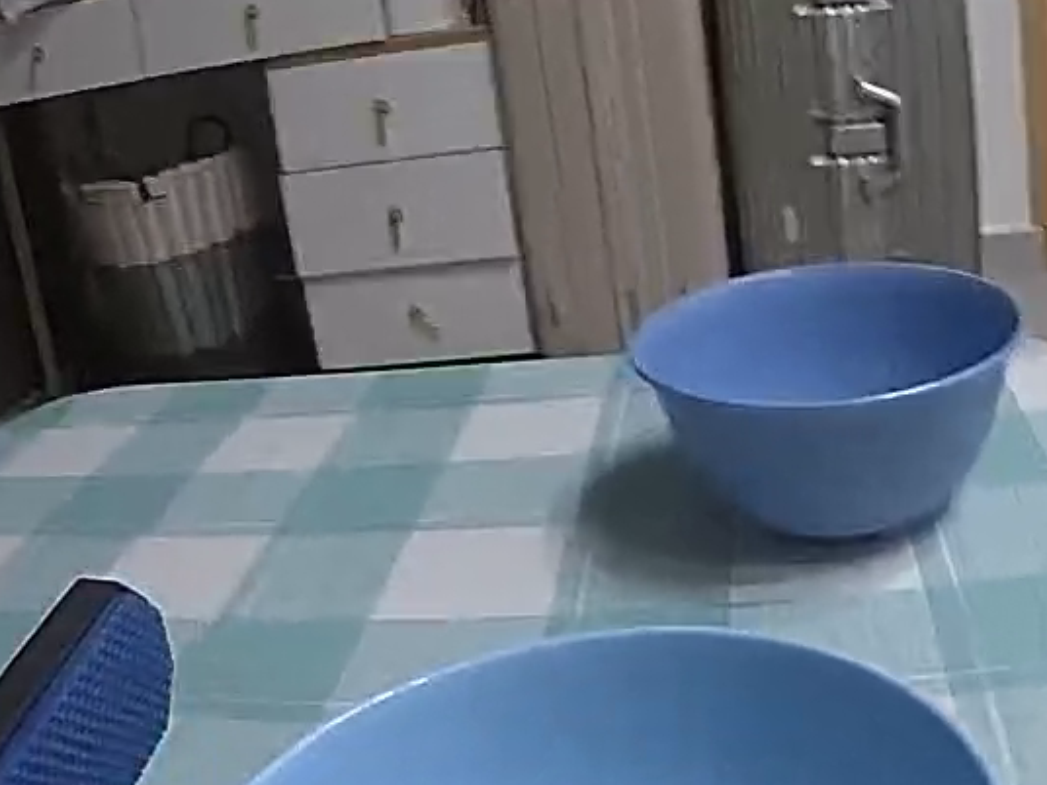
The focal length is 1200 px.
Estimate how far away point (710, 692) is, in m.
0.271
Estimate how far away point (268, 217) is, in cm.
189.8
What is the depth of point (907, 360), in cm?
55.7
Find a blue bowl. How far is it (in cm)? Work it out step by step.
Position in the image: (848, 430)
Edges: (661, 401), (999, 401)
Size in pixels = 999 - 661 = 338 px
True size ≈ 13.1 cm
Distance = focal length × true size / size in pixels = 1200 × 13.1 / 338 = 46.5 cm
